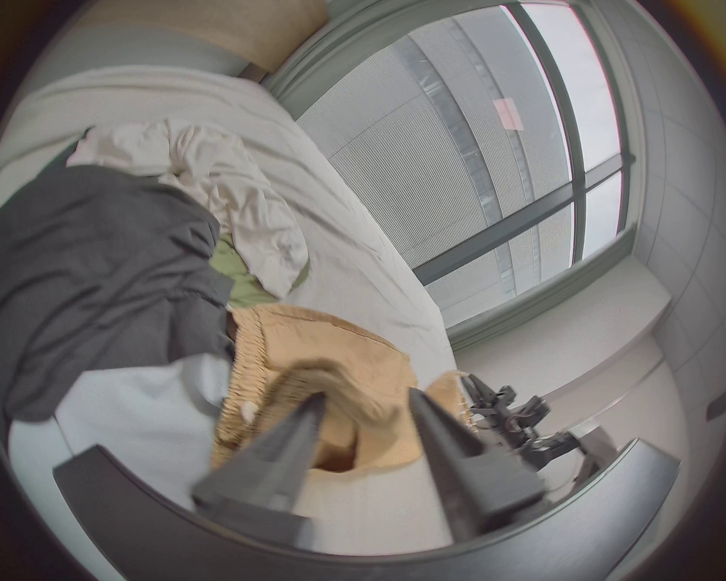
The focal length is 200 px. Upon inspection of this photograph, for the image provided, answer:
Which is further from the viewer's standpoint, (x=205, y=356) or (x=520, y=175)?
(x=520, y=175)

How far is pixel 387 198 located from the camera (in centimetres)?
114.0

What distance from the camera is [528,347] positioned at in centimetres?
157.3

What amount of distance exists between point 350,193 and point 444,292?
1.10m

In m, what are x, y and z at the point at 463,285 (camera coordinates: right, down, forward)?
(0.827, -0.049, 1.507)

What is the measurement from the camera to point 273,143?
0.43 m

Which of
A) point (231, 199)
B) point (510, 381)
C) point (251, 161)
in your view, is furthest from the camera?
point (510, 381)

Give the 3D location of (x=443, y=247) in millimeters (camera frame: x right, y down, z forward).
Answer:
(611, -330, 1400)

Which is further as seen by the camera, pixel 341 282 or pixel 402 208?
pixel 402 208

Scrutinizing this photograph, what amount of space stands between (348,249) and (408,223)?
34.55 inches

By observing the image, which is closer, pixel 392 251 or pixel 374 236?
pixel 374 236

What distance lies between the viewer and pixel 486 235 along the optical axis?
128.7 centimetres

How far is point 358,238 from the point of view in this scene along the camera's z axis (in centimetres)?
64.1

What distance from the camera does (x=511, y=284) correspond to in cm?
150.5

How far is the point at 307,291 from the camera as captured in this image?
315mm

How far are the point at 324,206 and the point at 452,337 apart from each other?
1769mm

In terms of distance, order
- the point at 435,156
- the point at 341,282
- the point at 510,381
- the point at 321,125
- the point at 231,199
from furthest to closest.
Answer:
the point at 510,381 > the point at 435,156 > the point at 321,125 > the point at 341,282 > the point at 231,199

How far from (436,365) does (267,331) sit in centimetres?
78.0

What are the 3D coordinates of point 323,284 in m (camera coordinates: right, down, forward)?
(-0.073, -0.012, 0.362)

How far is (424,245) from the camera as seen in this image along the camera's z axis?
1386mm

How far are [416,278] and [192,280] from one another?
1.34 meters

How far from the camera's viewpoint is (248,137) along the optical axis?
33.6 centimetres

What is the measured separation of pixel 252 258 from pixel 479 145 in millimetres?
1386
